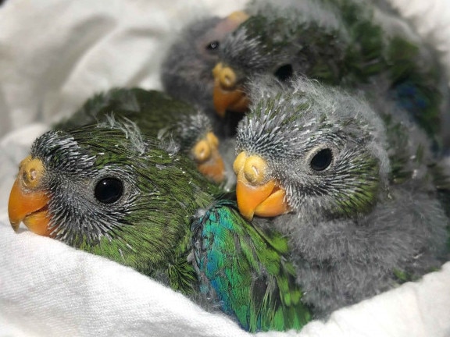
Q: Estimate the distance from the camera to the parrot chick at x=156, y=221.
A: 17.5 cm
